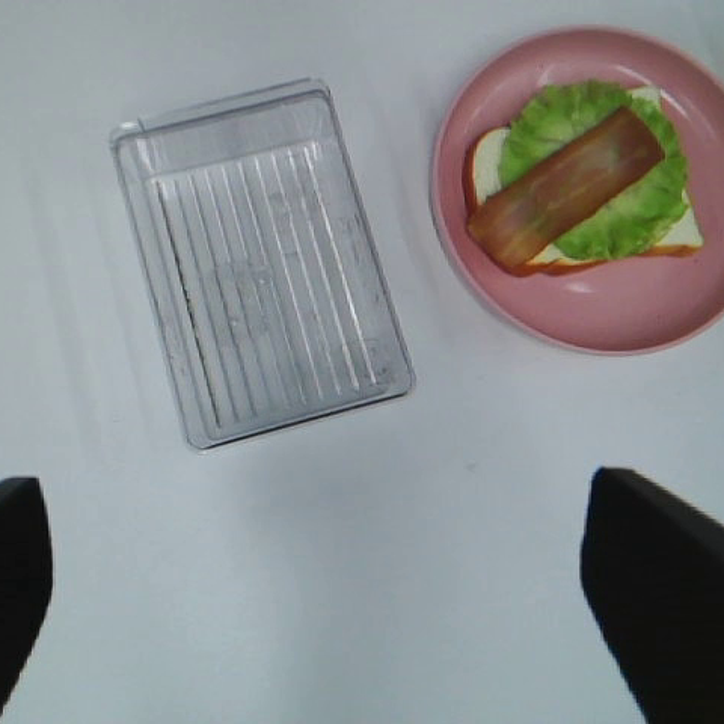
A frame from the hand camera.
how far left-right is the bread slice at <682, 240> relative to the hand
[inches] 9.1 in to the right.
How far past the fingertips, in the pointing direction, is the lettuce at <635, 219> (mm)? 347 mm.
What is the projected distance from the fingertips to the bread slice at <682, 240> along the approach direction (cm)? 34.5 cm.
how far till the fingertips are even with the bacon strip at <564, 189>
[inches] 13.8 in.
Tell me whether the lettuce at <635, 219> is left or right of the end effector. Right.
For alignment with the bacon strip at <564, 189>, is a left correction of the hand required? No.
